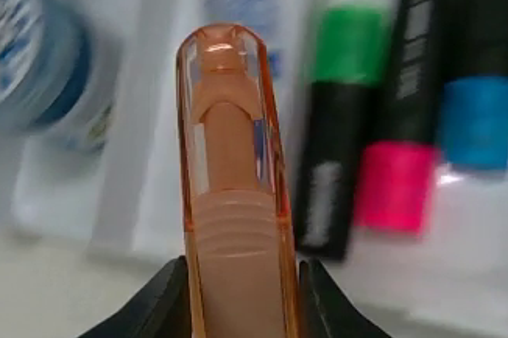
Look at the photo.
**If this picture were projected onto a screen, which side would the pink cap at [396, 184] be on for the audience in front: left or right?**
Right

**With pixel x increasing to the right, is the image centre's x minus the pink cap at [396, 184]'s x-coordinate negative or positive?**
Negative

